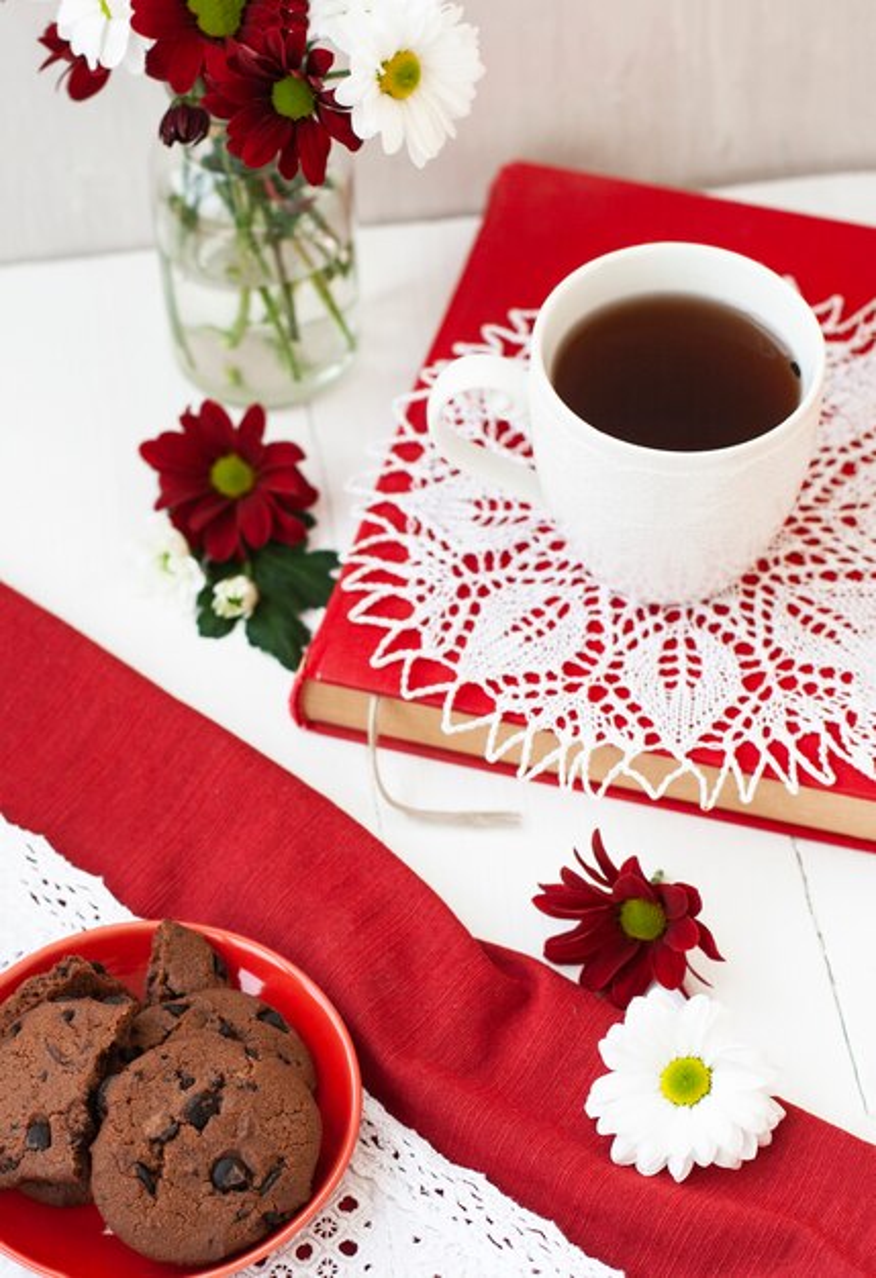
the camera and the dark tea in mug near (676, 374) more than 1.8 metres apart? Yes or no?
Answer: no
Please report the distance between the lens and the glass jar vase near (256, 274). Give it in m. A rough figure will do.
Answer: 0.89 metres
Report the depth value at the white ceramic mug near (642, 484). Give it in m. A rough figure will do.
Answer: 0.77 metres
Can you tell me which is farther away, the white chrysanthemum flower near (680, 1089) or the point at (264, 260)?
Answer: the point at (264, 260)
